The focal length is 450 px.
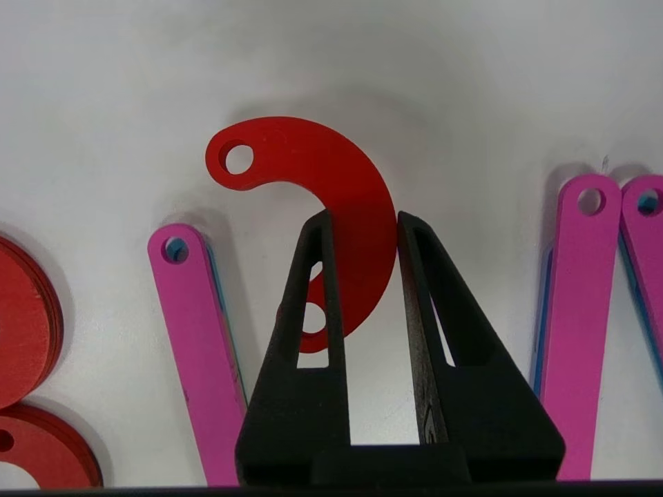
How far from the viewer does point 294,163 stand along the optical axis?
0.412ft

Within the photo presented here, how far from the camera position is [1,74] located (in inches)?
6.21

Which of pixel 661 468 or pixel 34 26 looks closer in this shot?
pixel 34 26

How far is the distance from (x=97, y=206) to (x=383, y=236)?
0.109 meters

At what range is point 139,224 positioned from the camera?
0.165 meters

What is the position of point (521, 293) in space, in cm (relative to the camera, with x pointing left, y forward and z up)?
(-7.1, 16.6, -1.7)

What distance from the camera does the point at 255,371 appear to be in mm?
173

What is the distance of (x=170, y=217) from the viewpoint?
164 mm

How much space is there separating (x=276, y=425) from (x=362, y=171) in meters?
0.075

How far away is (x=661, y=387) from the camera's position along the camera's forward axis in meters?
0.170

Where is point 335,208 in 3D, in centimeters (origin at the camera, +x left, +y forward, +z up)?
(-0.1, 12.6, 1.1)

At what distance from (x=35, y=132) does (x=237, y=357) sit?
111 mm

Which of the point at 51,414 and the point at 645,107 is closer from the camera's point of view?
the point at 645,107

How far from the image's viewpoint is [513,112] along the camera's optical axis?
15.5 centimetres

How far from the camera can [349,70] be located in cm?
15.5

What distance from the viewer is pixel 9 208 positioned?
0.165 meters

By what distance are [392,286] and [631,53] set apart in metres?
0.116

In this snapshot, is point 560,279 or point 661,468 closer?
point 560,279

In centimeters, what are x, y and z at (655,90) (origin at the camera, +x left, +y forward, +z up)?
(-11.3, 15.3, 5.5)

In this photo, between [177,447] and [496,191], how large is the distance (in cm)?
15.9
